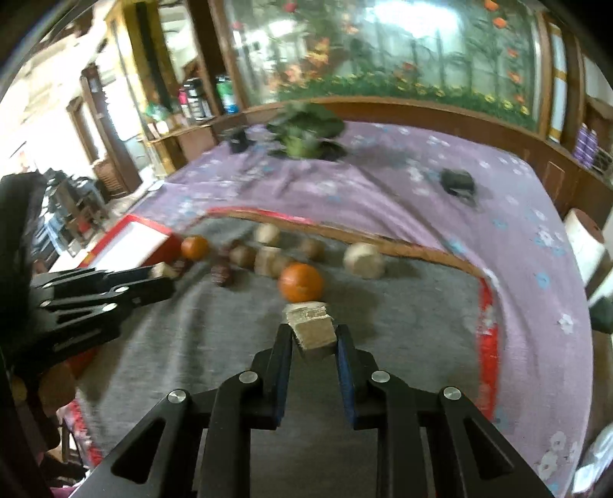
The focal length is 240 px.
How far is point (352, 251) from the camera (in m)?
0.204
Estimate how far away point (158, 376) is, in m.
0.173
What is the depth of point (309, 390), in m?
0.156
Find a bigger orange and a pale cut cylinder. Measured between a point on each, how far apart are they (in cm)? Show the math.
Bigger orange: pixel (301, 282), depth ≈ 18.5 cm
Pale cut cylinder: pixel (363, 260), depth ≈ 19.9 cm
Gap in the image plane ≈ 5.5 cm
Depth gap = 19.9 - 18.5 = 1.4 cm
Distance = √(gap in the image plane² + depth gap²) = √(5.5² + 1.4²) = 5.7 cm
